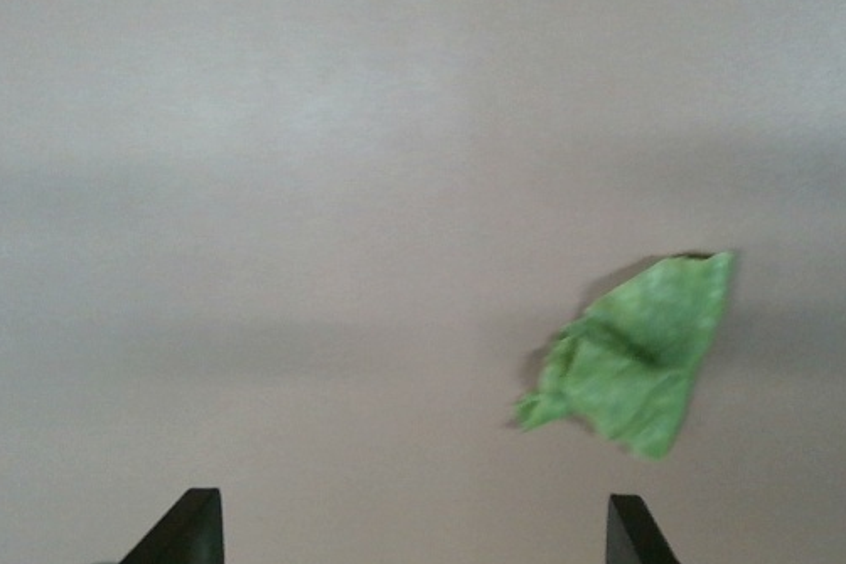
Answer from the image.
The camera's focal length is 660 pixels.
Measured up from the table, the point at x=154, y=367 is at 0.0 inches.
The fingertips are 7.8 inches off the table.
